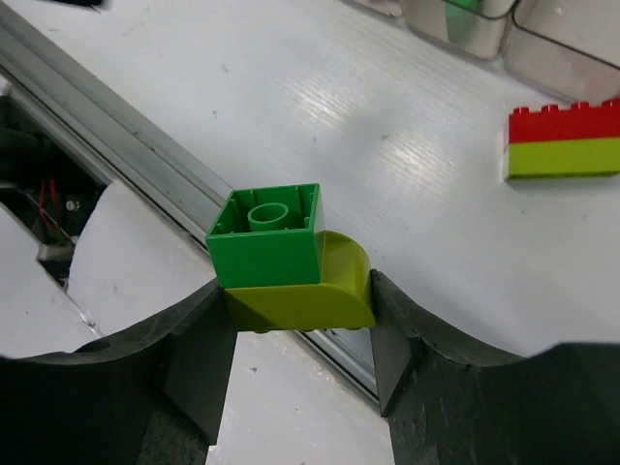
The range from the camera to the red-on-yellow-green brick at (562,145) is 22.4cm.
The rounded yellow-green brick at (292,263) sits 11.2cm from the camera.
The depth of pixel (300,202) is 12.8cm.
